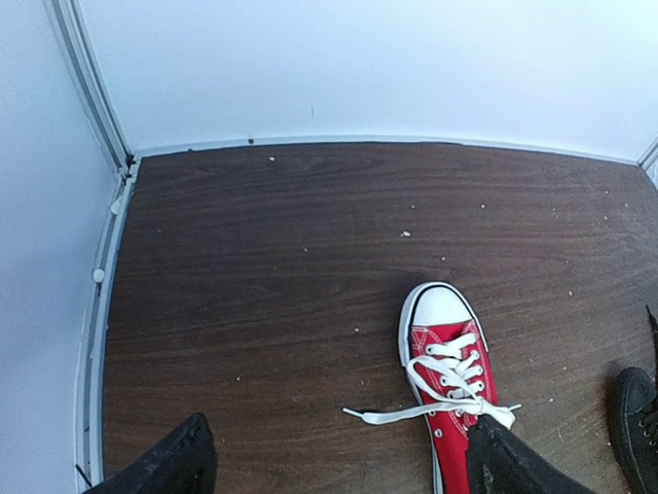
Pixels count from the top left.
**Measure how far point (319, 261) and point (62, 216) are from each other. Measure in mm.**
approx. 317 mm

**How far is point (216, 156) to point (266, 416) in mm?**
approx. 353 mm

**Estimate, in the real 3D scene, the distance from point (253, 473) to point (276, 427). Measure in mm.**
approx. 50 mm

**Where along the depth axis is point (266, 416), counting from the camera in mm?**
approx. 297 mm

**Okay, point (216, 156) versus point (319, 261): which one's closer to the camera?**
point (319, 261)

**Depth reading at point (276, 427) in mm?**
approx. 293 mm

